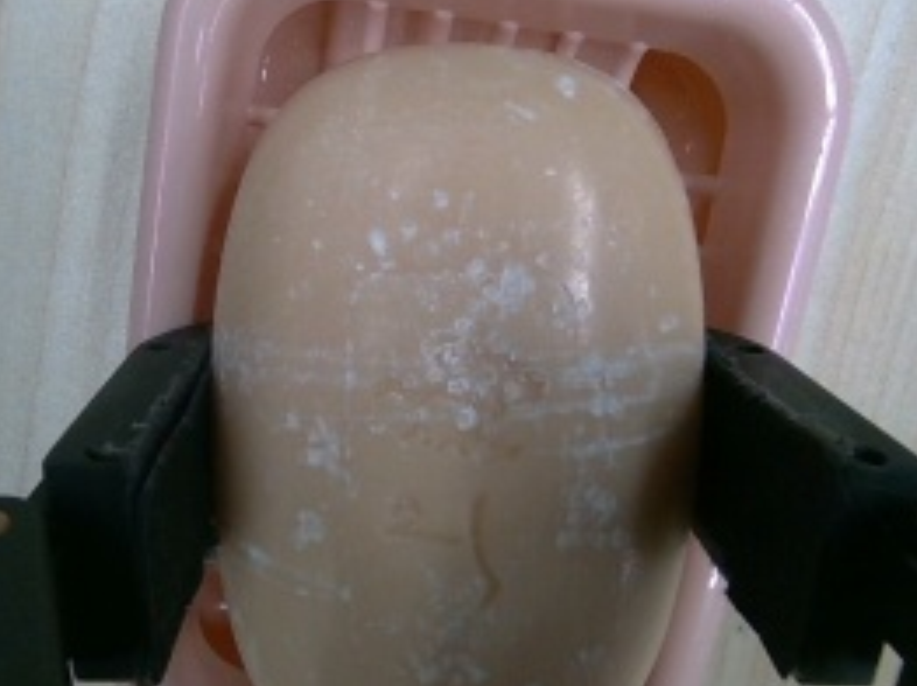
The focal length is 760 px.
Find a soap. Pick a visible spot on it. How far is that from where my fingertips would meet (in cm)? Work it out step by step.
Where the fingertips would meet: at (443, 379), depth ≈ 11.4 cm
Soap: at (460, 383), depth ≈ 7.3 cm
Forward = object depth − fingertip depth = 7.3 − 11.4 = -4.1 cm
Right of the fingertips ≈ -0.2 cm
Down from the fingertips ≈ -0.2 cm
Distance = √(forward² + right² + down²) = √((-4.1)² + (-0.2)² + (-0.2)²) = 4.1 cm
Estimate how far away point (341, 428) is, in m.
0.075
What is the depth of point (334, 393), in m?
0.074
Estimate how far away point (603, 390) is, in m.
0.074
